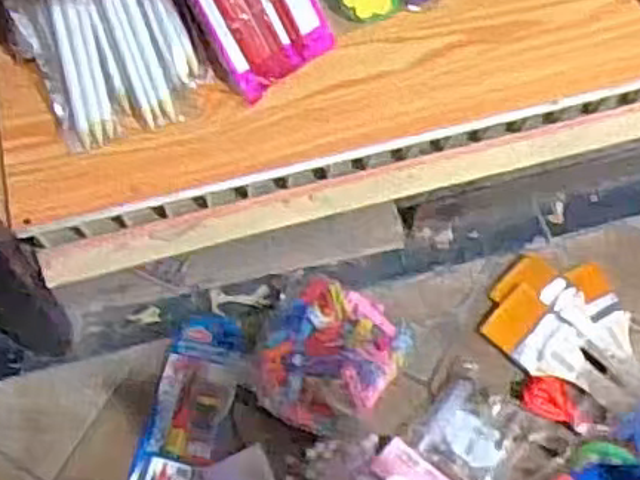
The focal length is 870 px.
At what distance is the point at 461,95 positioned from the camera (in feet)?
2.192

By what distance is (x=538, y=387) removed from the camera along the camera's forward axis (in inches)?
26.68

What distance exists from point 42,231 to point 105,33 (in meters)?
0.151

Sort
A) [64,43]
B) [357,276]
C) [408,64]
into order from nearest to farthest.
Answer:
1. [64,43]
2. [408,64]
3. [357,276]

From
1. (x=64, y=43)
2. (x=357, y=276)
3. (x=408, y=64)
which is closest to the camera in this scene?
(x=64, y=43)

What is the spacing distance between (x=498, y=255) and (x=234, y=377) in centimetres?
24.2

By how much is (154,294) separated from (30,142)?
0.519 ft

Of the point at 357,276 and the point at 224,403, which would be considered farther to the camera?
the point at 357,276

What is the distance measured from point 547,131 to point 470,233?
4.50 inches

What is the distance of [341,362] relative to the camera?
0.640 meters

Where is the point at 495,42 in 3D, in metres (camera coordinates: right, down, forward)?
(0.136, -0.154, 0.675)

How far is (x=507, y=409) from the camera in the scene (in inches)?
26.31

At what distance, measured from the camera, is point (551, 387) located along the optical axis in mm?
677

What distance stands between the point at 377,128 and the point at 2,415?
0.364 meters

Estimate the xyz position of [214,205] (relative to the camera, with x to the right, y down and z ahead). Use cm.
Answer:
(-7.6, -2.5, 61.8)

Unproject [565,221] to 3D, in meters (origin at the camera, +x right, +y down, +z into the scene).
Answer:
(0.207, -0.016, 0.749)

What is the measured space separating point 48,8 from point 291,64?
18.3cm

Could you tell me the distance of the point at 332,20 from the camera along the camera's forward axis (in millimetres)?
665

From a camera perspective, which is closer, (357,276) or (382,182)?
(382,182)

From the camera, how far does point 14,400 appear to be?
67.3 cm

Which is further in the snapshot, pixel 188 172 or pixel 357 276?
pixel 357 276

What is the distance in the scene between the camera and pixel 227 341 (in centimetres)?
69.2

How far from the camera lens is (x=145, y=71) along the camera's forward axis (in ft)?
2.071
